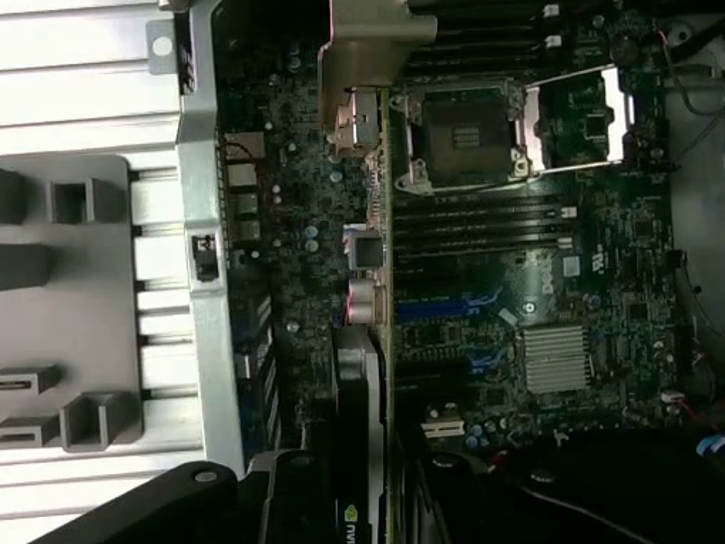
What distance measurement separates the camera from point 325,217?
0.383 m

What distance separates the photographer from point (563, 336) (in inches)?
15.65

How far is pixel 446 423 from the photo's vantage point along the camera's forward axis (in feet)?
1.263

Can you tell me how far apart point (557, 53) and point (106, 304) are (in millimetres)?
360

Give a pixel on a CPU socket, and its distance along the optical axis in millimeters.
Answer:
(463, 134), 386 millimeters

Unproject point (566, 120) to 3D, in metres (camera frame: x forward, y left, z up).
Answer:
(0.394, -0.141, 0.106)

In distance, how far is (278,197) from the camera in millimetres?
378

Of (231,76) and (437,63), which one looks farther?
(437,63)

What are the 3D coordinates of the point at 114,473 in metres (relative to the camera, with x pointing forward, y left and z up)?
(0.402, 0.181, -0.147)

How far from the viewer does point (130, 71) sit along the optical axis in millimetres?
387

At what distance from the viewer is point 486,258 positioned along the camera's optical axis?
1.293 ft

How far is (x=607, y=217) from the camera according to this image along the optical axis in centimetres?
40.0

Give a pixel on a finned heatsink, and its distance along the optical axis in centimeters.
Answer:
(559, 358), 39.7 centimeters

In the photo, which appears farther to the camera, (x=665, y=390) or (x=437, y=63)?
(x=665, y=390)

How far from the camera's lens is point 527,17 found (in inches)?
15.11

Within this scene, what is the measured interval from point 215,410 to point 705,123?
0.388 m

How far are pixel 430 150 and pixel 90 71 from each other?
0.818 ft

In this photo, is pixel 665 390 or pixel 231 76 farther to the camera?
pixel 665 390

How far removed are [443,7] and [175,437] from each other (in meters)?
0.358
